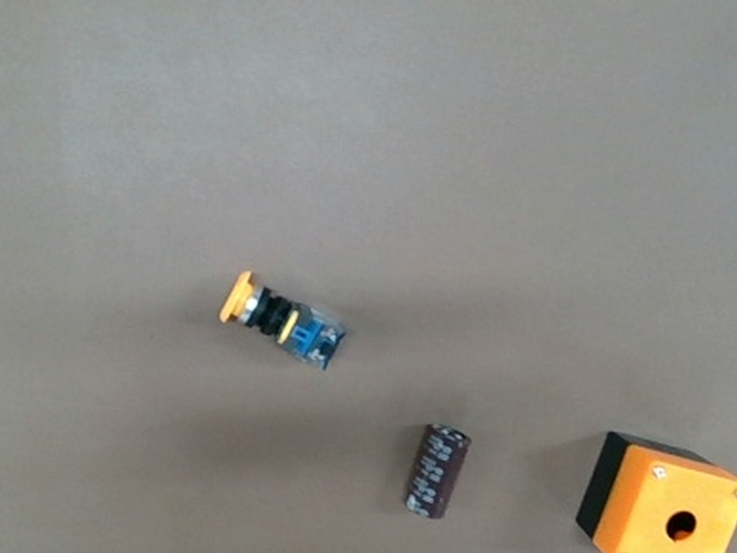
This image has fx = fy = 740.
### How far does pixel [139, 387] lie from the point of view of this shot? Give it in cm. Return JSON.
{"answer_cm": 50.1}

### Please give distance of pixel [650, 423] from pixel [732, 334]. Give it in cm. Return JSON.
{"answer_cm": 8.5}

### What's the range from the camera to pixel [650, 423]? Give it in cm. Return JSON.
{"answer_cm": 55.6}

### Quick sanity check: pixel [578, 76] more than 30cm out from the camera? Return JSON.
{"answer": true}

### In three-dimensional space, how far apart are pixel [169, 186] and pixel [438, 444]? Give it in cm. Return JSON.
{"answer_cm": 25.6}

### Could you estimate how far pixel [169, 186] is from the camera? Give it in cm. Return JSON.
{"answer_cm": 48.8}

